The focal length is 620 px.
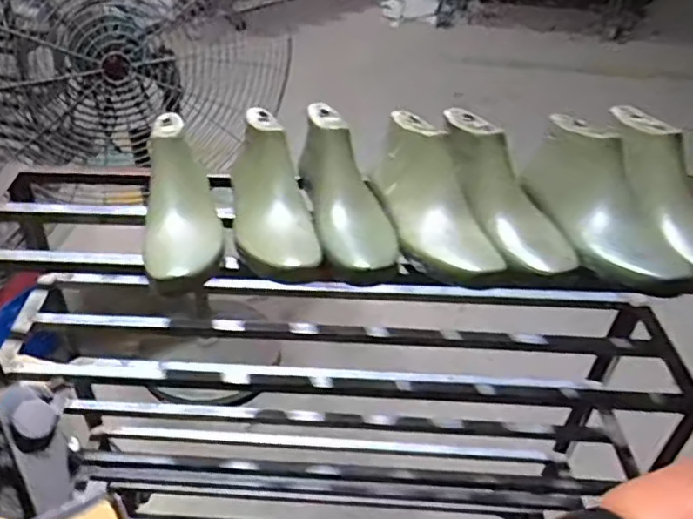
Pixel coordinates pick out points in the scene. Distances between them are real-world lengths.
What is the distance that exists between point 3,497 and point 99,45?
3.435 feet

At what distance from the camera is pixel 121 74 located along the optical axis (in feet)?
4.131

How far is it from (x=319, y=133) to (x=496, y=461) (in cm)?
86.5

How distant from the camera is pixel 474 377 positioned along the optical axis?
117.3cm

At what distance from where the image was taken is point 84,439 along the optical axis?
4.094ft

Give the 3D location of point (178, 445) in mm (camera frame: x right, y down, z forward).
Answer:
(-355, 392, 1268)

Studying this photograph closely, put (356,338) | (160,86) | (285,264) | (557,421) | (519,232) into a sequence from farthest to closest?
(160,86) → (557,421) → (356,338) → (519,232) → (285,264)

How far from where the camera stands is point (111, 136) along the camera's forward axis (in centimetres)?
136.4

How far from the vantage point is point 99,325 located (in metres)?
0.936

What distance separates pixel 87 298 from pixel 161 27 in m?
0.580

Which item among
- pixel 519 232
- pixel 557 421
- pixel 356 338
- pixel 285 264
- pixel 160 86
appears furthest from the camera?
pixel 160 86

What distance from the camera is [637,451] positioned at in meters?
1.106

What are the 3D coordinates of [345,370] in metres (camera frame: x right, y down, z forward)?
(-0.007, 0.211, 1.192)

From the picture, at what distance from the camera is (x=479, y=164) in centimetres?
78.0

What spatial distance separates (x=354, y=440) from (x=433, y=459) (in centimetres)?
16.8

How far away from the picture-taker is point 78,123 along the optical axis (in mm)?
1348

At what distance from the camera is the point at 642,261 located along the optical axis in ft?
2.315

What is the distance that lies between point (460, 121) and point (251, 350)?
568 mm

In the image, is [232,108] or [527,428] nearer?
[527,428]

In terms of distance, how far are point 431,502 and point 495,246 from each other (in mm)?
944

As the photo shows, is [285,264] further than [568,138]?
No

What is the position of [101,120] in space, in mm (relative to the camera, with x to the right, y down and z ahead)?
(-549, -312, 1335)

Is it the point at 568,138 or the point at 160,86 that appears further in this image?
the point at 160,86
